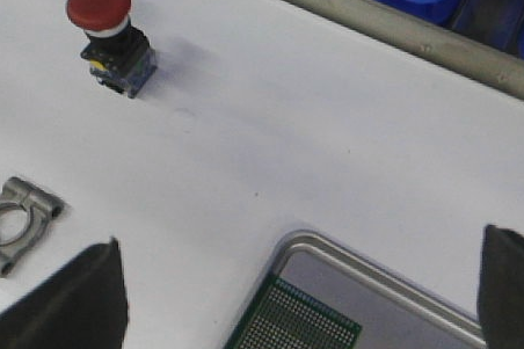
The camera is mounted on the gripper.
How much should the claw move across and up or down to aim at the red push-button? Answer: left 12.1 cm and up 1.5 cm
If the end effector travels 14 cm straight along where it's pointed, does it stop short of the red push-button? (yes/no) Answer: yes
